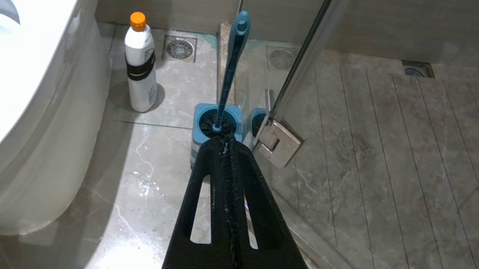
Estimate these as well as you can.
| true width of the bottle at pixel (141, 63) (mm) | 70 |
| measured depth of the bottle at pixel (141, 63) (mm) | 714 |
